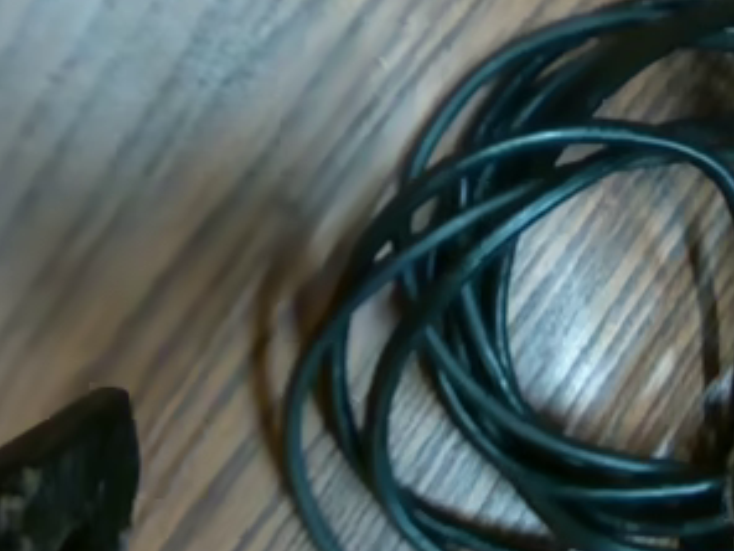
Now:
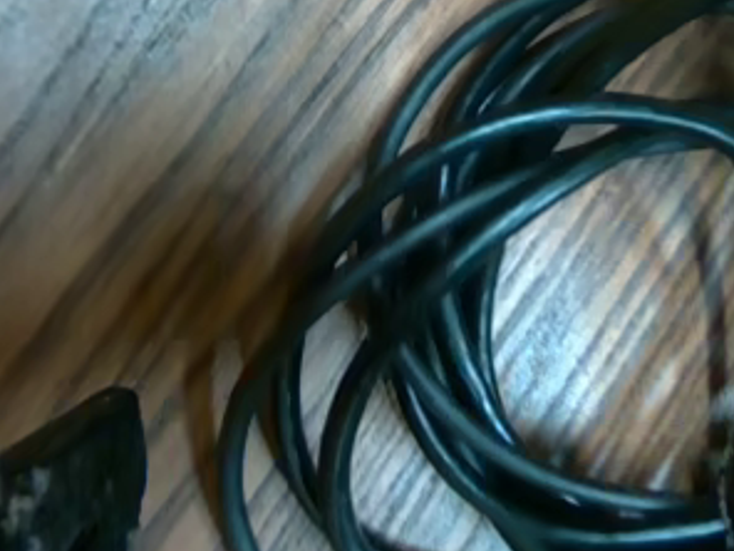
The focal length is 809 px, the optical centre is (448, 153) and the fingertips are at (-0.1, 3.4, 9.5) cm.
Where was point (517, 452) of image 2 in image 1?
[530, 423]
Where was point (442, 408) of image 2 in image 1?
[464, 384]
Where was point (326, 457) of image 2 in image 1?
[368, 423]
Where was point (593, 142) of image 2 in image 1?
[586, 158]
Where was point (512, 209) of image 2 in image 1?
[517, 214]
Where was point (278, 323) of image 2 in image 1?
[329, 306]
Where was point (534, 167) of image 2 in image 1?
[537, 179]
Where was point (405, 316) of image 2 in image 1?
[431, 303]
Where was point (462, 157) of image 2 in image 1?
[479, 171]
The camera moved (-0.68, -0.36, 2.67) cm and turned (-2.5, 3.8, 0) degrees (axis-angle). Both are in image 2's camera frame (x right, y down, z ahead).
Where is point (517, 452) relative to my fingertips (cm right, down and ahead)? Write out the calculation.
Match in image 1: (530, 423)
Lens distortion: small
Corrected for the turn = (530, 423) rotated by (2.5, -3.8, 0) degrees = (475, 383)
Shift in y = 383 - 452 = -69 px
Pixels from centre = 383 - 153 = 230 px
Depth = (focal length * move down - pixels from centre * move ahead) / shift = (809 * (-0.36) - 230 * 2.67) / (-69) = (-291.24 - 614.1) / (-69) = -905.34 / (-69) = 13.1 cm
Right of the camera = (x - centre x) * depth / focal length = (517 - 448) * 13.1 / 809 = 1.1 cm
Down from the camera = (y - centre y) * depth / focal length = (452 - 153) * 13.1 / 809 = 4.8 cm
From the fingertips = (right, down, depth) - fingertips = (1.1, 4.8, 13.1) - (-0.1, 3.4, 9.5) = (1.2, 1.4, 3.6) cm
Between the fingers? no
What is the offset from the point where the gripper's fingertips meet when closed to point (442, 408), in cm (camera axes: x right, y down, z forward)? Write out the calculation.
Match in image 1: (464, 384)
Lens distortion: small
Corrected for the turn = (464, 384) rotated by (2.5, -3.8, 0) degrees = (410, 346)
Shift in y = 346 - 408 = -62 px
Pixels from centre = 346 - 153 = 193 px
Depth = (focal length * move down - pixels from centre * move ahead) / shift = (809 * (-0.36) - 193 * 2.67) / (-62) = (-291.24 - 515.31) / (-62) = -806.55 / (-62) = 13.0 cm
Right of the camera = (x - centre x) * depth / focal length = (442 - 448) * 13.0 / 809 = -0.1 cm
Down from the camera = (y - centre y) * depth / focal length = (408 - 153) * 13.0 / 809 = 4.1 cm
From the fingertips = (right, down, depth) - fingertips = (-0.1, 4.1, 13.0) - (-0.1, 3.4, 9.5) = (0.0, 0.7, 3.5) cm
Between the fingers? no
